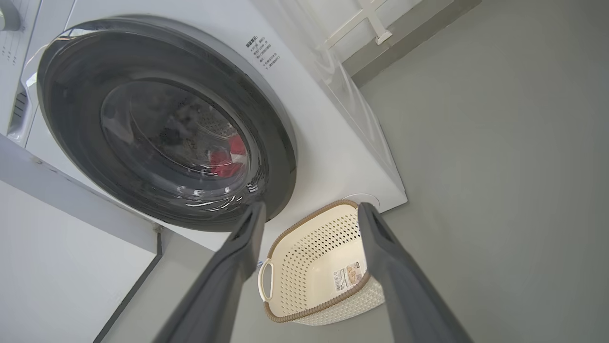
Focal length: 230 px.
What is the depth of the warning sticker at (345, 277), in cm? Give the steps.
Real span ≈ 7.5 cm
Edges: (334, 283), (361, 270)
Span in the image = √((361 − 334)² + (283 − 270)²) = 30 px
Distance = focal length × real span / span in the image = 230 × 7.5 / 30 = 57.5 cm
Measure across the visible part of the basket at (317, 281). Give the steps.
Real span ≈ 23.4 cm
Edges: (299, 221), (330, 323)
Span in the image = √((330 − 299)² + (323 − 221)²) = 107 px
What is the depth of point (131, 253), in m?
1.620
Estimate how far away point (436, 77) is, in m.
0.770
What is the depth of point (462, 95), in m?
0.651
